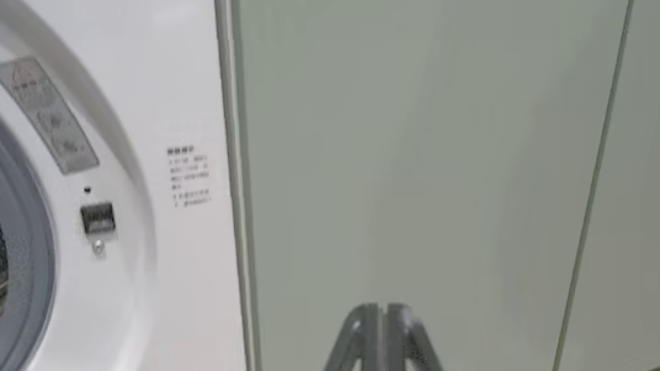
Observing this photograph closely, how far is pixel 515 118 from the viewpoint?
534 mm

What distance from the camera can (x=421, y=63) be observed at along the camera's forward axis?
474mm

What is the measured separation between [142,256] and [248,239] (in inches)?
2.97

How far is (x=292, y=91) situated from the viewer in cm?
43.7

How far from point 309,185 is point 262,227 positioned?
4.8 centimetres

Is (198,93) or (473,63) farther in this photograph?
(473,63)

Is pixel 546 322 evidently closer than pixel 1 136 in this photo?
No

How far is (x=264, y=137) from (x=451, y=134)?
165 millimetres

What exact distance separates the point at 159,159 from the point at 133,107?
0.124 feet

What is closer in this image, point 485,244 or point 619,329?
point 485,244

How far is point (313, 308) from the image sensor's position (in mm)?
507

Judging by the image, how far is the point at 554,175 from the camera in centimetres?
58.3

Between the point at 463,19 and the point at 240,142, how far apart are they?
19.9 centimetres

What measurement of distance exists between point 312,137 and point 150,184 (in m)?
0.118

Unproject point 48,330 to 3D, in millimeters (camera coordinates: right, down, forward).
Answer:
(-199, 104, 438)

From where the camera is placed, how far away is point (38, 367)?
444mm

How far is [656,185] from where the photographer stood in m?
0.659

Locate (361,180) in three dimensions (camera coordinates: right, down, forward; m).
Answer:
(0.025, -0.003, 0.486)

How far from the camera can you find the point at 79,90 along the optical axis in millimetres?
386

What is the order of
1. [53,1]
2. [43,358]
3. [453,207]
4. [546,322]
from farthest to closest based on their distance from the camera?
[546,322]
[453,207]
[43,358]
[53,1]

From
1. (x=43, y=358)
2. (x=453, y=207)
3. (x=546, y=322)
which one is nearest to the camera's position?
(x=43, y=358)

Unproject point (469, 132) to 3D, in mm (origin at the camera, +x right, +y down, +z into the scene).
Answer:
(121, -45, 518)

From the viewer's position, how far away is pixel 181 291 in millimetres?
450
